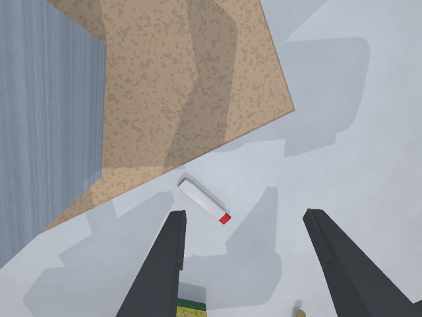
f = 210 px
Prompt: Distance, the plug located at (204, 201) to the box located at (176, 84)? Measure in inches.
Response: Close to 4.2 in.

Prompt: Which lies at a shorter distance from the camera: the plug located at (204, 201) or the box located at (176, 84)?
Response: The box, it seems.

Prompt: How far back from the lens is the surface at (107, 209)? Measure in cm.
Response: 14.8 cm or so.

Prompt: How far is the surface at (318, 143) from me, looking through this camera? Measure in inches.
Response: About 6.1 in.

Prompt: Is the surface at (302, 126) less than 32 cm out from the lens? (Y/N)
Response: Y

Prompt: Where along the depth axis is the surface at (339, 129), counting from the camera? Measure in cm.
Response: Approximately 15.4 cm.

